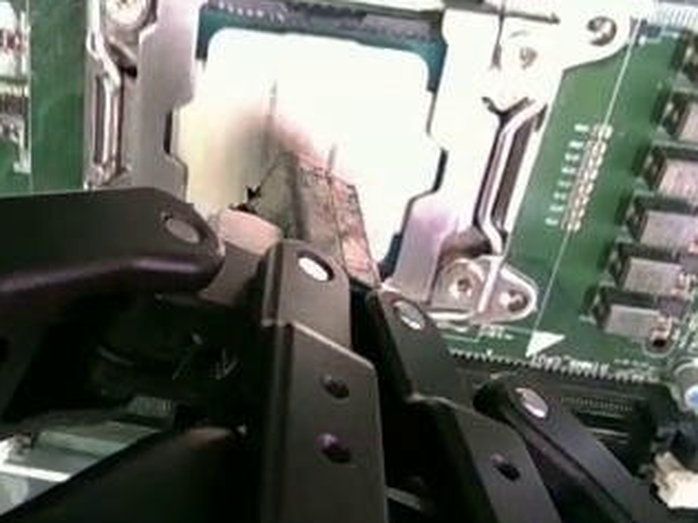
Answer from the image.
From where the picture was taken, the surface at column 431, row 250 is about 18cm away.
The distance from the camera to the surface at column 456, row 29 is 15cm.
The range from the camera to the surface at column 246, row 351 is 11cm.
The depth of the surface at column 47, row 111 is 17cm.
